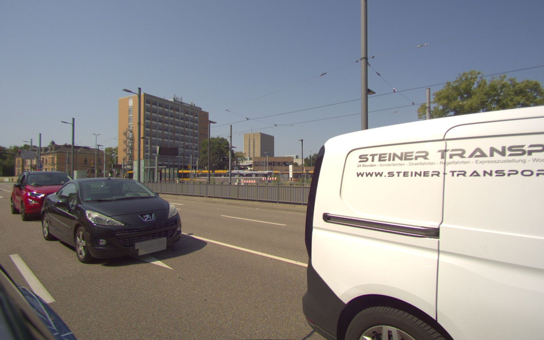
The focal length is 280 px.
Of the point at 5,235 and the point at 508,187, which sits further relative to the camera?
the point at 5,235

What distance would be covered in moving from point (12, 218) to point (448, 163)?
43.2 ft

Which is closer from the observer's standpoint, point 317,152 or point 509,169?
point 509,169

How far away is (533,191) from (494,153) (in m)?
0.24

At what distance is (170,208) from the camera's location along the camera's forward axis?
5.56 metres

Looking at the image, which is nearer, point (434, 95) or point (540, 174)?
point (540, 174)

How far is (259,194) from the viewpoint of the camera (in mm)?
14290

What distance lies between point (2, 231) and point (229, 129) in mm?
25266

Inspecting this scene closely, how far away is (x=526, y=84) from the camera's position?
136cm

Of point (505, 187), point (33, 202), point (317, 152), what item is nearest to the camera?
point (505, 187)

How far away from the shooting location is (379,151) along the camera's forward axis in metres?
1.85

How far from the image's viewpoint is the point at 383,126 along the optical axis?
74.6 inches

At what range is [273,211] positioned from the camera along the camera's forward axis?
41.8 ft

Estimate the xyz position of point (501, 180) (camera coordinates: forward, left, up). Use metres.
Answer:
(1.41, -1.16, -0.05)

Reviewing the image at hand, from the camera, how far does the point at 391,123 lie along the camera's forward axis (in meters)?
1.87

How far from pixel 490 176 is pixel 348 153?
81cm

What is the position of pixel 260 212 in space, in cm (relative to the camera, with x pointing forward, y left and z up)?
(1210, 31, -182)

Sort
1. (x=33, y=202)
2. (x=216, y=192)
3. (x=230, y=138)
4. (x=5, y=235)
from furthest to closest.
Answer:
(x=230, y=138), (x=216, y=192), (x=33, y=202), (x=5, y=235)

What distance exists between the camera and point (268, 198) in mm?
13835

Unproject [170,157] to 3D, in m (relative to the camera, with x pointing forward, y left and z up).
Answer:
(22.71, 7.82, 0.93)

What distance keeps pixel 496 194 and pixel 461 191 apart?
0.46 ft

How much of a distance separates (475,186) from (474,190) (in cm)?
3

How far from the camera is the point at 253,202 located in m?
14.6
